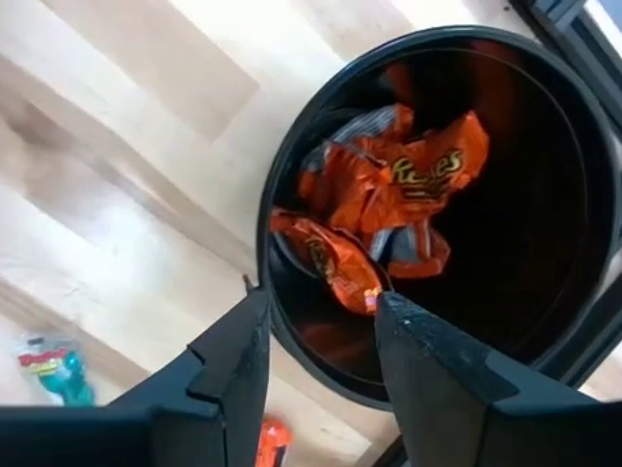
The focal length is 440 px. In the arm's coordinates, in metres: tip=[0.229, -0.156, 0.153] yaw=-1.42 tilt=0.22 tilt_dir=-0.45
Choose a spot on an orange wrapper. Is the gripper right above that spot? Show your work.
Orange wrapper: pixel (326, 249)
Going straight down, the gripper lands at: (281, 234)
Offset right in the image ~ 0.023 m
Offset up in the image ~ -0.008 m
Image right, in the arm's axes = (cos(yaw), sin(yaw)) = (cos(-1.42), sin(-1.42)) = (0.150, -0.989)
Image up, in the arm's axes = (-sin(yaw), cos(yaw)) = (0.989, 0.150)
Move = offset right * image right + offset up * image up = 0.023 * (0.150, -0.989) + (-0.008) * (0.989, 0.150) = (-0.004, -0.024) m
Goal = tip + move = (0.229, -0.156) + (-0.004, -0.024) = (0.225, -0.180) m
Distance to move = sqrt((-0.004)**2 + (-0.024)**2) = 0.024 m
Lined up (within 0.02 m)? 0.024 >= 0.02, so no
